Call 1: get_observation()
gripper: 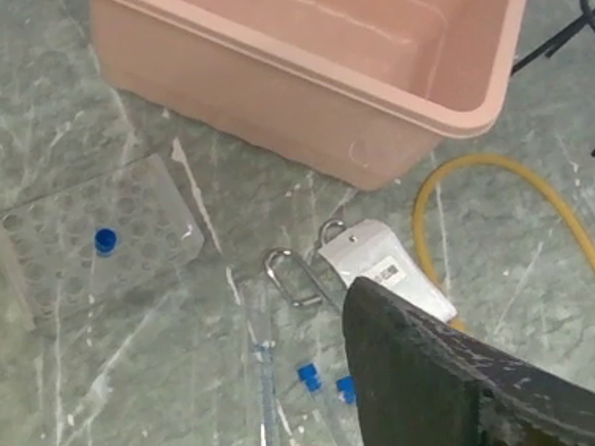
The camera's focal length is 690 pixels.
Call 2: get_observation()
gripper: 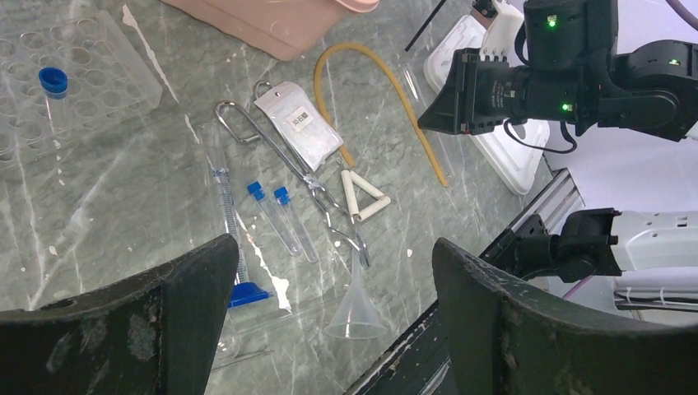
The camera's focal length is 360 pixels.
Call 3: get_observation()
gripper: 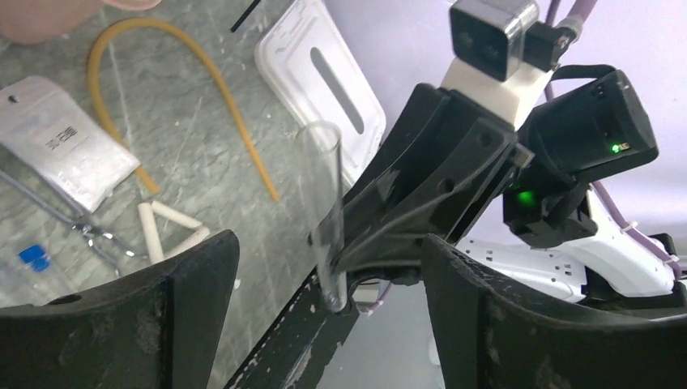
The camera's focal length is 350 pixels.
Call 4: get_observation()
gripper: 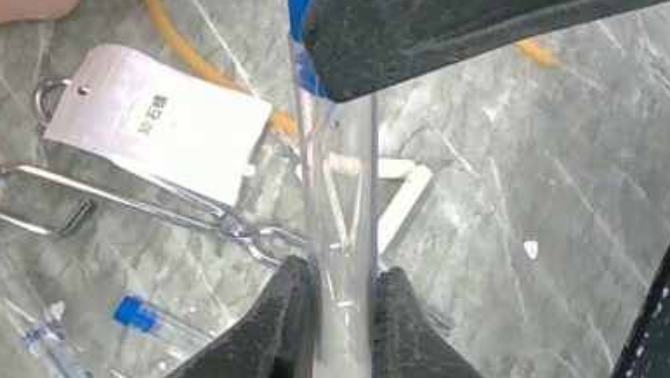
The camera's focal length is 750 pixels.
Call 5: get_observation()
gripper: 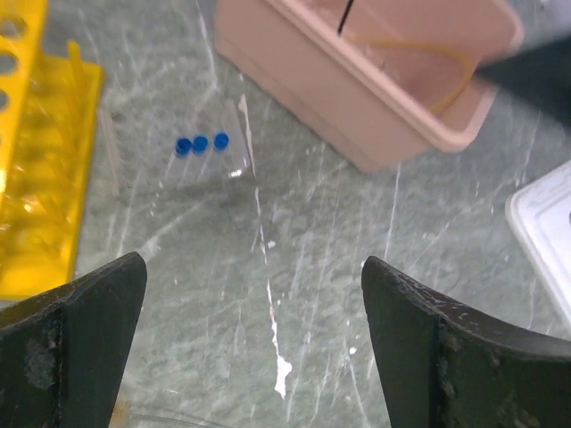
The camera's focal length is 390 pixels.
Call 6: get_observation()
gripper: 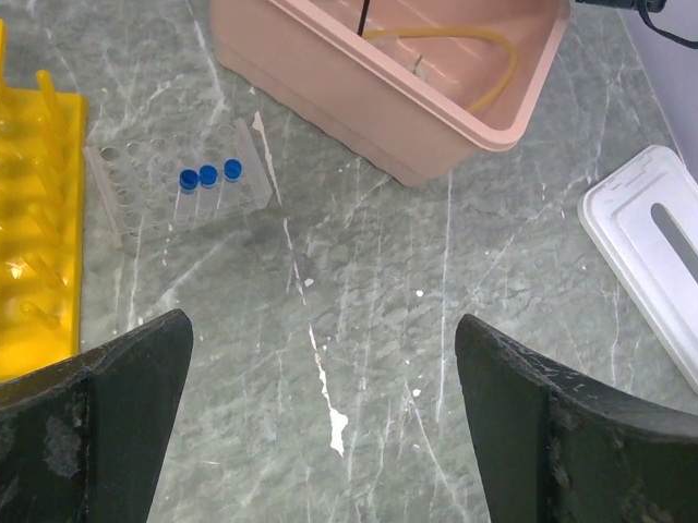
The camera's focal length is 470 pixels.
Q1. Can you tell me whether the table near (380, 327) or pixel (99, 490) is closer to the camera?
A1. pixel (99, 490)

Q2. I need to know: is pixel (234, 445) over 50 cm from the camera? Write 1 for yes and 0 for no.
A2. 0

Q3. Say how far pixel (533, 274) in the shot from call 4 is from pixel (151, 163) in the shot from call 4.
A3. 20.9 cm

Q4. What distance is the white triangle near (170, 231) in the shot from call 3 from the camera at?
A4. 33.4 cm

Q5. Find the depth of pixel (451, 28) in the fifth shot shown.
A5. 46.4 cm

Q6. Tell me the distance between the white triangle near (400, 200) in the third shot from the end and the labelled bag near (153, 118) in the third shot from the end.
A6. 13.0 cm

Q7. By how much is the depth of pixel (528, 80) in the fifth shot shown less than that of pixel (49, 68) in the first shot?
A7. 30.7 cm

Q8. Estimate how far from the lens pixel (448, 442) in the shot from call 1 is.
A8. 9.6 cm

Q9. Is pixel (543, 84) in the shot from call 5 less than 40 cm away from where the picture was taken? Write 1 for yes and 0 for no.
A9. 1

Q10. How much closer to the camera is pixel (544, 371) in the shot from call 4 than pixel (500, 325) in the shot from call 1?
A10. 15.7 cm

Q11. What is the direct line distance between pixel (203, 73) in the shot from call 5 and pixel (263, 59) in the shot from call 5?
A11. 7.8 cm

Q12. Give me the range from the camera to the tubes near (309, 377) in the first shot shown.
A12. 47.9 cm

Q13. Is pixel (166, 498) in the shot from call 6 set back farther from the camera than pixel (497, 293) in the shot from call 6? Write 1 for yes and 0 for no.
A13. 0

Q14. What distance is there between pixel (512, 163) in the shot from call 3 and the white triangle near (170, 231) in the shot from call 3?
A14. 29.9 cm

